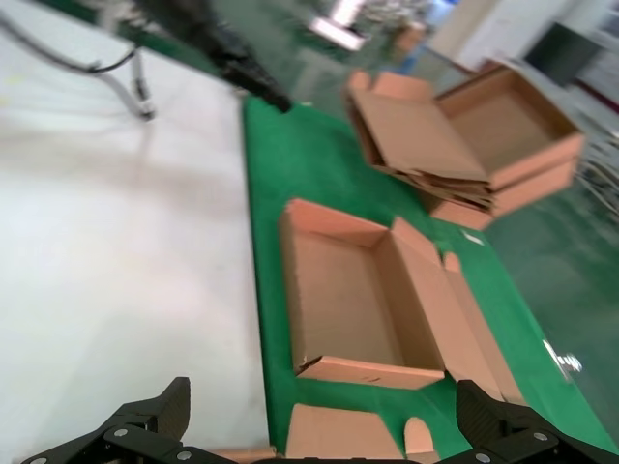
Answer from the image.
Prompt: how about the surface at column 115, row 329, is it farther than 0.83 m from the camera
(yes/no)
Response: no

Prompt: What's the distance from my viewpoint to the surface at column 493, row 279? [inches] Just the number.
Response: 32.0

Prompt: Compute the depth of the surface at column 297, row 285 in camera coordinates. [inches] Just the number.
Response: 17.6

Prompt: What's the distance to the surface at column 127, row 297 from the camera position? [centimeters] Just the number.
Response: 39.6

